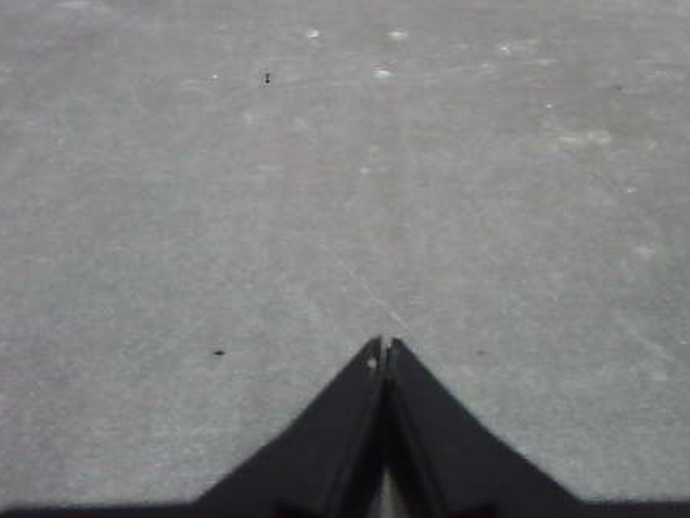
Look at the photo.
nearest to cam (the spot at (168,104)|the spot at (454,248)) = The spot at (454,248).
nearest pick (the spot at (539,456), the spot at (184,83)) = The spot at (539,456).
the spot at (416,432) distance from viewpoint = 9.6 centimetres.
